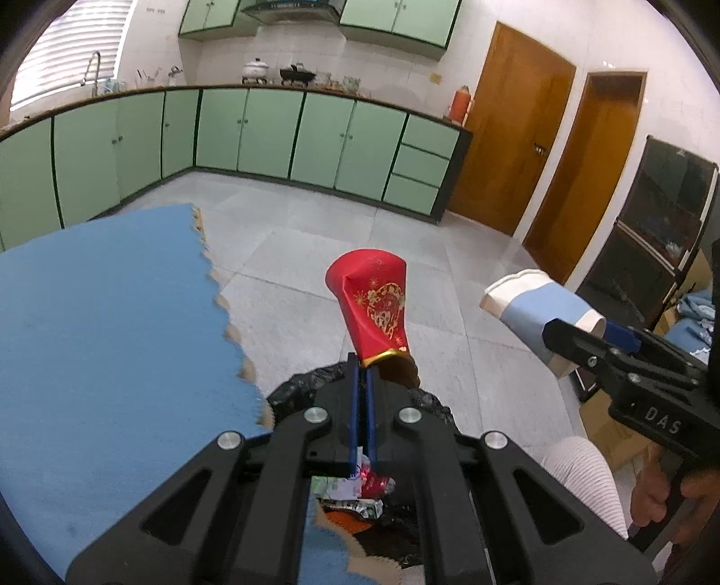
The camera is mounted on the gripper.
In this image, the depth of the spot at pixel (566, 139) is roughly 1.77 m.
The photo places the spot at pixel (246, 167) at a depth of 1.91 m.
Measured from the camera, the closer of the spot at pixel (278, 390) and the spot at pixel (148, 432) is the spot at pixel (148, 432).
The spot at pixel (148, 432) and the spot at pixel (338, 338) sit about 0.81 m from each other.
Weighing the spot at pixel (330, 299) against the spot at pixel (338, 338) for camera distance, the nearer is the spot at pixel (338, 338).
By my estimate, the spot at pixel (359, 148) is 1.75 m from the camera.
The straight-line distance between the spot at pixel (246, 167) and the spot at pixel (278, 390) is 2.09 m.
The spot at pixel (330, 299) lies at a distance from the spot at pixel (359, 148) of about 1.26 m.
